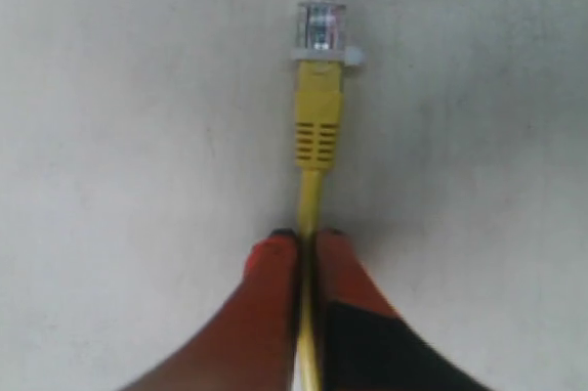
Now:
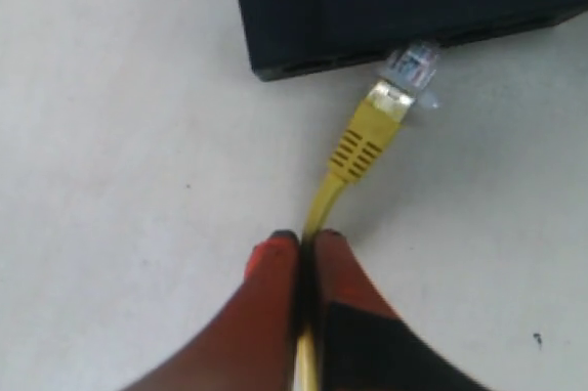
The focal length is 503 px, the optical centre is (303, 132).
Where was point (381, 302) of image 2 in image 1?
on the gripper
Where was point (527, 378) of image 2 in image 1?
out of view
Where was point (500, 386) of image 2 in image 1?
out of view
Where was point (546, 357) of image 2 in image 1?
out of view
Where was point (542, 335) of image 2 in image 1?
out of view
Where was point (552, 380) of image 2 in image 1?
out of view
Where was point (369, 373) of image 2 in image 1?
on the gripper
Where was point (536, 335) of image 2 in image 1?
out of view
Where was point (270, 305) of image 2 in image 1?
on the gripper
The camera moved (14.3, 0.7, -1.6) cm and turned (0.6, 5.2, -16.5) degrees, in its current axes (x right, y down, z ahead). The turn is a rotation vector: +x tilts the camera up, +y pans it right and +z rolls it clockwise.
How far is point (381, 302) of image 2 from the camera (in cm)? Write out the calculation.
In image 1: it moves with the camera, so can't triangulate
Estimated depth ≈ 8.5 cm
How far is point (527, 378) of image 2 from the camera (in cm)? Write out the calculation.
In image 1: out of view, so can't triangulate
Estimated depth ≈ 13.1 cm
